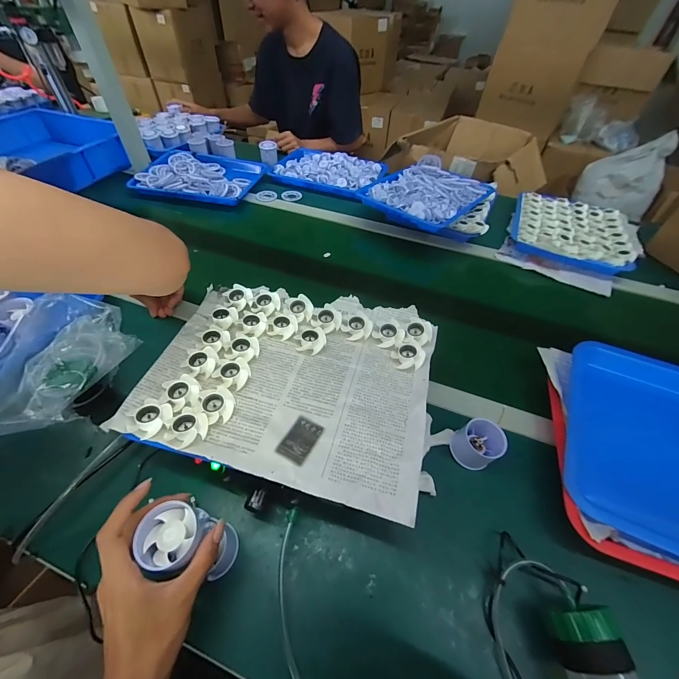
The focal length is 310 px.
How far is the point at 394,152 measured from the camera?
123.0 cm

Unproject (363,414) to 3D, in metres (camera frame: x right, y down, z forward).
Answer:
(0.029, 0.089, 0.363)

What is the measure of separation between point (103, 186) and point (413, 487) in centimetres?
113.2

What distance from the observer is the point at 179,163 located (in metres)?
0.886

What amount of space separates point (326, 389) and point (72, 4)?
1014 millimetres

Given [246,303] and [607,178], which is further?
[607,178]

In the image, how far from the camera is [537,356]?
487mm

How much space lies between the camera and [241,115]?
131.3 centimetres

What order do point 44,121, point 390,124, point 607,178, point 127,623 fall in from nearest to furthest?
point 127,623
point 44,121
point 607,178
point 390,124

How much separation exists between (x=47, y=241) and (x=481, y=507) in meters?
0.509

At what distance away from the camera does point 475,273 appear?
0.720 meters

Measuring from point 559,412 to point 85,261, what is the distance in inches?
22.15

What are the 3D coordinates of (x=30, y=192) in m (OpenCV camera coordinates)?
(-0.212, -0.101, 0.210)

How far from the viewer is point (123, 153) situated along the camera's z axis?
3.009 feet

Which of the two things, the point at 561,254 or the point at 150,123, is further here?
the point at 150,123

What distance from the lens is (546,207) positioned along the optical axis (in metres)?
0.845

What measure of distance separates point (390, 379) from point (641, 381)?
1.345 ft

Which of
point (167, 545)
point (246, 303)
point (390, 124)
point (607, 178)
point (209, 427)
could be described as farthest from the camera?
point (390, 124)

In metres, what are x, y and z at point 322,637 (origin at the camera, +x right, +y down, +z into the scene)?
(-0.017, 0.298, 0.307)

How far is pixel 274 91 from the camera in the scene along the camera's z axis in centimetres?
121.7

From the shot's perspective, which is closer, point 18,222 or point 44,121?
point 18,222

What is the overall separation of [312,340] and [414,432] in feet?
0.578

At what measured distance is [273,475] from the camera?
1.017 ft
